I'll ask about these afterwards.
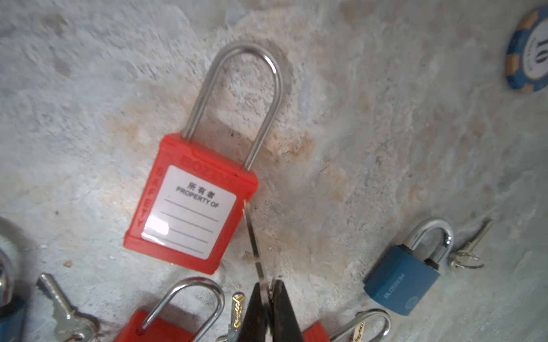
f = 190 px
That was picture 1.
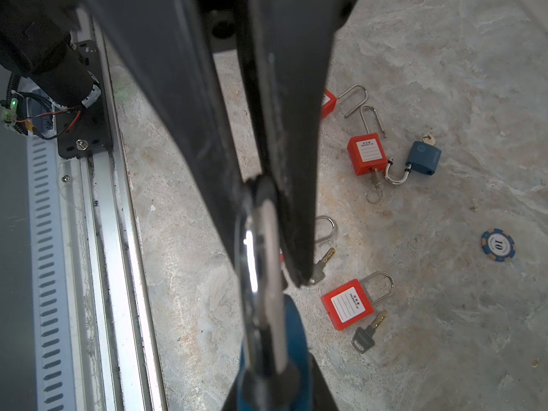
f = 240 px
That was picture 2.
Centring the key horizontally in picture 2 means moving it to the left.
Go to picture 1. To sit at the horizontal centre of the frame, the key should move right.
